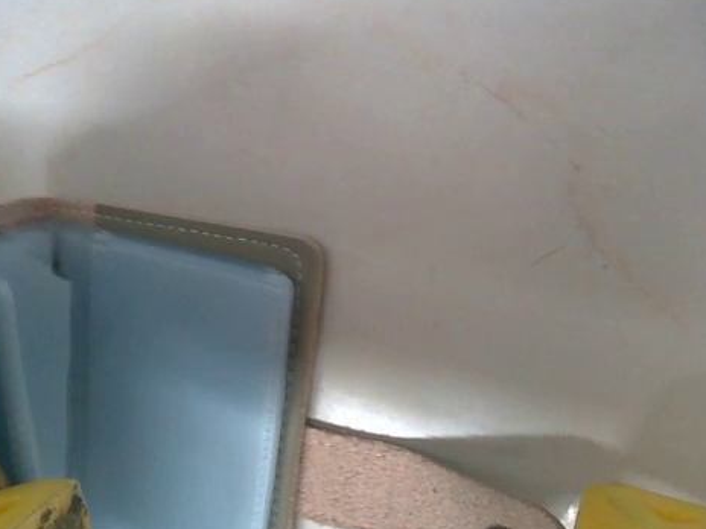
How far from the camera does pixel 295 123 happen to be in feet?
0.395

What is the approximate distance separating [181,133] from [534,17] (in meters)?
0.074

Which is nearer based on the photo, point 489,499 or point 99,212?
point 489,499

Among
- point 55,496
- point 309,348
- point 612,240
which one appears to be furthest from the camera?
point 309,348

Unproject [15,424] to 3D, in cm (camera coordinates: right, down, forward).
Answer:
(-6.7, 3.2, 11.4)

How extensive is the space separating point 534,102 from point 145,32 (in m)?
0.084

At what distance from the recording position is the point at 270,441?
4.89 inches

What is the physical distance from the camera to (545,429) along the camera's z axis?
11.0 centimetres

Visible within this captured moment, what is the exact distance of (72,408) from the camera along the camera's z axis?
0.136m

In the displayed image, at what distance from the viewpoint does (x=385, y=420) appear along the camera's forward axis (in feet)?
0.397

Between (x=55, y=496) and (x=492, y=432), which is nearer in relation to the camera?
(x=55, y=496)

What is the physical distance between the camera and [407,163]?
0.113 metres

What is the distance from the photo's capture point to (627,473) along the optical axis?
4.18 inches

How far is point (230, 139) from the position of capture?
0.413 feet

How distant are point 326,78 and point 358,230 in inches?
1.18

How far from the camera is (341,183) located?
118 mm

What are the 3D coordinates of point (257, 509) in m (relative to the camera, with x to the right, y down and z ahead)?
(-0.021, 0.054, 0.128)

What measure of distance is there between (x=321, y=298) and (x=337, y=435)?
1.15 inches

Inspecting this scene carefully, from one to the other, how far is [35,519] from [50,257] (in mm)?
70

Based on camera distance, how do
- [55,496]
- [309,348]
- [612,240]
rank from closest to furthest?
[55,496] → [612,240] → [309,348]

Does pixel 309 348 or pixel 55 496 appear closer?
pixel 55 496

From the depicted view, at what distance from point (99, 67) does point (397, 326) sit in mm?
90

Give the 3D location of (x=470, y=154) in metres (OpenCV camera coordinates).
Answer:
(0.021, -0.020, 0.109)
